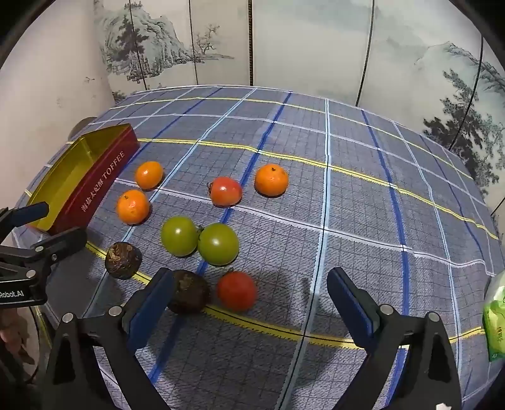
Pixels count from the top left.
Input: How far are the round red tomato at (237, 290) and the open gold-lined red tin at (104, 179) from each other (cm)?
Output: 25.3
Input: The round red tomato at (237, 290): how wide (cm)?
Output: 3.3
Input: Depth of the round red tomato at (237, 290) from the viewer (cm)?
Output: 13.4
